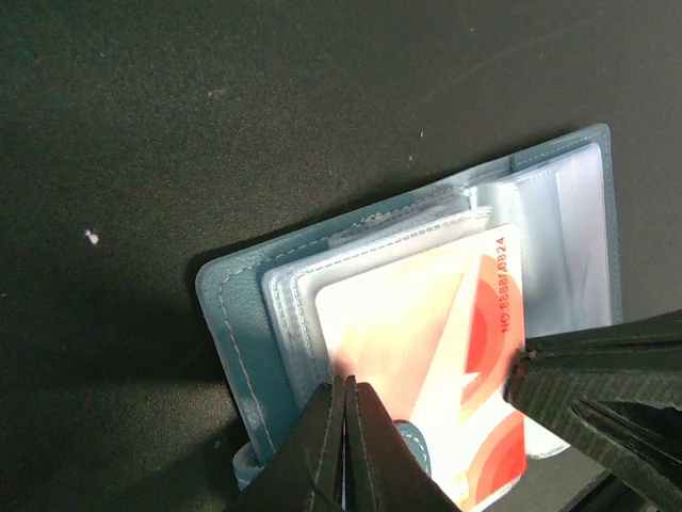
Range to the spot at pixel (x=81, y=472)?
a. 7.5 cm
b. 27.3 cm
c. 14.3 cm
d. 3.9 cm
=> a
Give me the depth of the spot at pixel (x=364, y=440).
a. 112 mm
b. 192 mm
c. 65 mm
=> c
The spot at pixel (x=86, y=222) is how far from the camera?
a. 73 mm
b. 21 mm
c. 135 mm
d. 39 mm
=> a
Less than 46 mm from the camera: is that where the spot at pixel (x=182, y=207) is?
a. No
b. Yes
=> a
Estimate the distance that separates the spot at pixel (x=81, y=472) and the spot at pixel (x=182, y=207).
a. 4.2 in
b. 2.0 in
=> b
